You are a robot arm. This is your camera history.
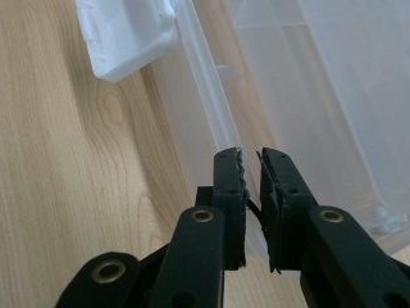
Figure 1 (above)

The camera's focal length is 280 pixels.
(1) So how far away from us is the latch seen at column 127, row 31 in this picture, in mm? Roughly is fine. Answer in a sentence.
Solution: The depth of the latch seen at column 127, row 31 is 156 millimeters.
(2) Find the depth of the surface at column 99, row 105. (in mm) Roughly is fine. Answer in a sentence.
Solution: As far as I can tell, the surface at column 99, row 105 is 205 millimeters from the camera.
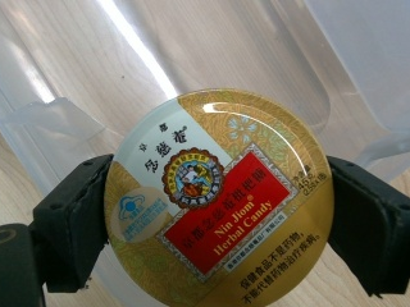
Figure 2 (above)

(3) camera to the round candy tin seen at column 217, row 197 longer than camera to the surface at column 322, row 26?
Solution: nope
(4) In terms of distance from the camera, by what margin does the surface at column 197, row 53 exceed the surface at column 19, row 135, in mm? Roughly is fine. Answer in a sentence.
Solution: The front-to-back separation from the surface at column 19, row 135 back to the surface at column 197, row 53 is 109 millimeters.
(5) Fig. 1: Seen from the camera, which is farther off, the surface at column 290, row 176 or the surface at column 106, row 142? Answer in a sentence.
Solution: Between the surface at column 290, row 176 and the surface at column 106, row 142, the greater distance from the camera belongs to the surface at column 106, row 142.
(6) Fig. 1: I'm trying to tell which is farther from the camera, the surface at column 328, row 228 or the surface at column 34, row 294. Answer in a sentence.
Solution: Between the surface at column 34, row 294 and the surface at column 328, row 228, the one that lies farther from the camera is the surface at column 34, row 294.
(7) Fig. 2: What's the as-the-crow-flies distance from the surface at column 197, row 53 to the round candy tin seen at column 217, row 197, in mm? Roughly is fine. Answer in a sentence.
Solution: A string stretched from the surface at column 197, row 53 to the round candy tin seen at column 217, row 197 would measure 158 millimeters.
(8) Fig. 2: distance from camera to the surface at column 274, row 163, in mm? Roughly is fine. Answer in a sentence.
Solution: The depth at the surface at column 274, row 163 is 77 millimeters.
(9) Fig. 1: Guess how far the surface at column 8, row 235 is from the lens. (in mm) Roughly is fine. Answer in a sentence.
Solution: The surface at column 8, row 235 sits 168 millimeters from the camera.
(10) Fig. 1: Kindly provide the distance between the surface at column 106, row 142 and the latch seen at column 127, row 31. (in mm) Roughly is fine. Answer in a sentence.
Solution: The straight-line distance between the surface at column 106, row 142 and the latch seen at column 127, row 31 is 78 millimeters.
